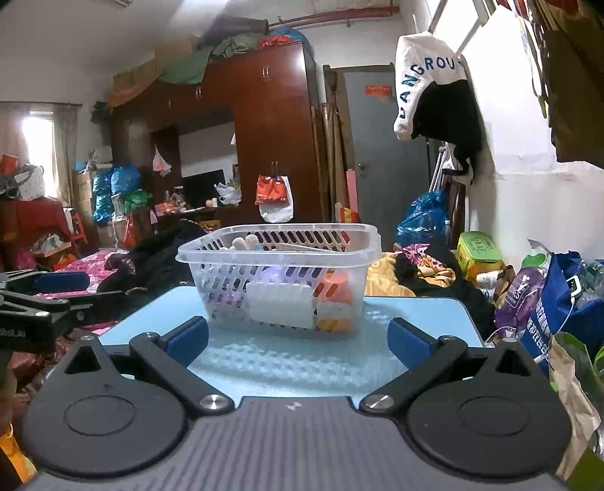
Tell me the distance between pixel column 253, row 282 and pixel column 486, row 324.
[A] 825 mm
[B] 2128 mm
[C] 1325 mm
A

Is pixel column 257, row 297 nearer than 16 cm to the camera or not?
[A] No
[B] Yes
A

